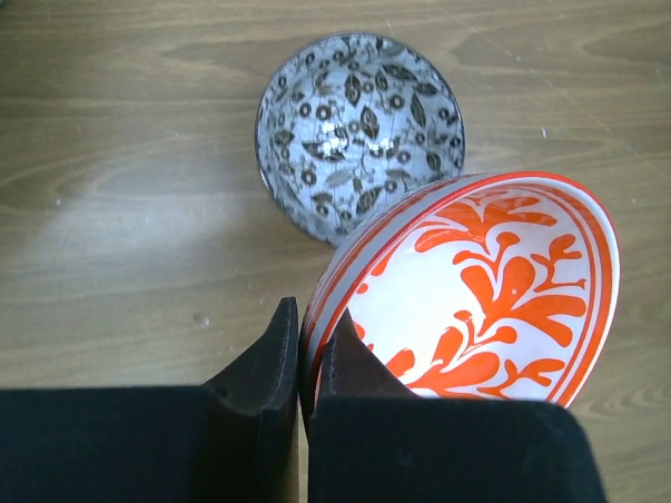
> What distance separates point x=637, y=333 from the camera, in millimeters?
Depth: 350 mm.
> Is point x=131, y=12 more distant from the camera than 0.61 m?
no
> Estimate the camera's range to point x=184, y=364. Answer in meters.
Roughly 0.277 m.
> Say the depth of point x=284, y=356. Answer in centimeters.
The camera is 9.4 cm from point x=284, y=356.
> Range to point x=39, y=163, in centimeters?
I'd estimate 25.3 cm.
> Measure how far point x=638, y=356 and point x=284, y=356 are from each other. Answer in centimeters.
Just about 37.1 cm.
